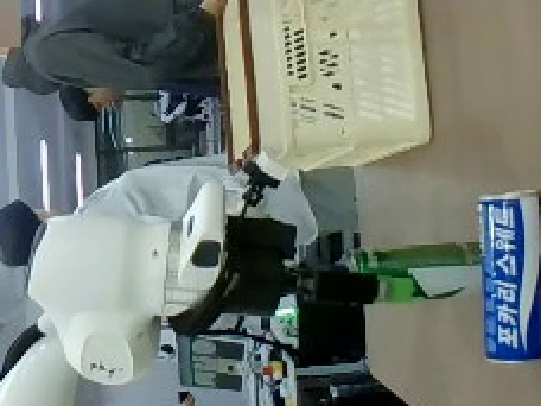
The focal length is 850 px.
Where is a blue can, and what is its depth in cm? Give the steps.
Pixel: (516, 264)
Opposite edges: (511, 194), (518, 362)
Size in the image = √((518 − 511)² + (362 − 194)²) = 168 px
Actual size ≈ 13.3 cm
Depth = focal length × actual size ÷ size in the image = 850 × 13.3 ÷ 168 = 67.3 cm
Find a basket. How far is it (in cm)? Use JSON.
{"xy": [326, 86], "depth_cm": 91.0}
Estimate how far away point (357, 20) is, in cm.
91.0
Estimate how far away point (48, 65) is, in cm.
210.9
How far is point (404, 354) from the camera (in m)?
1.117
